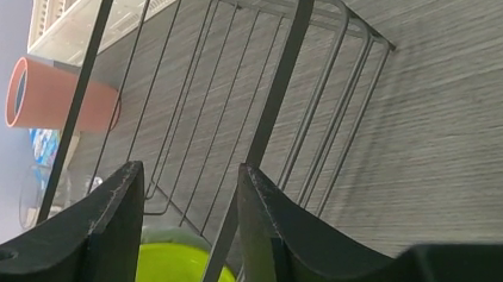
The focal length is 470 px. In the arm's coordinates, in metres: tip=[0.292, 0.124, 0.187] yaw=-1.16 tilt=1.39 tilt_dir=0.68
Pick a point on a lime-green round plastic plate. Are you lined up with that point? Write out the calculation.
Lime-green round plastic plate: at (169, 268)
Spot straight below the gripper: (463, 221)
Offset right in the image ~ -0.160 m
Offset up in the image ~ -0.019 m
Image right, in the arm's axes = (cos(yaw), sin(yaw)) = (cos(-1.16), sin(-1.16)) = (0.399, -0.917)
Image up, in the arm's axes = (-sin(yaw), cos(yaw)) = (0.917, 0.399)
Move = offset right * image right + offset up * image up = -0.160 * (0.399, -0.917) + (-0.019) * (0.917, 0.399) = (-0.081, 0.139) m
New position = tip + move = (0.292, 0.124) + (-0.081, 0.139) = (0.211, 0.263) m
Distance to move = sqrt((-0.081)**2 + 0.139**2) = 0.161 m
Lined up (within 0.02 m)? 0.161 >= 0.02, so no
